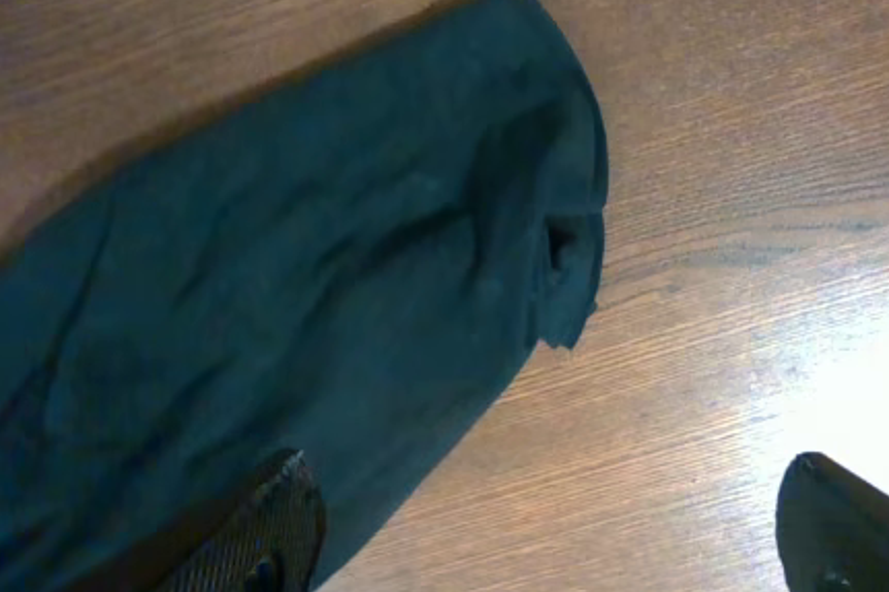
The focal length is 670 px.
What's the lateral misalignment of the dark garment @ [298, 291] relative to the jaws? A rough figure will do. Use a full sentence. With respect to the gripper tips, the lateral displacement of the dark garment @ [298, 291] is 12 centimeters left.
how far forward along the gripper's axis is the dark garment @ [298, 291] relative to the finger tips
A rough figure will do. Use a full sentence. The approach-axis offset between the TCP and the dark garment @ [298, 291] is 20 centimeters.
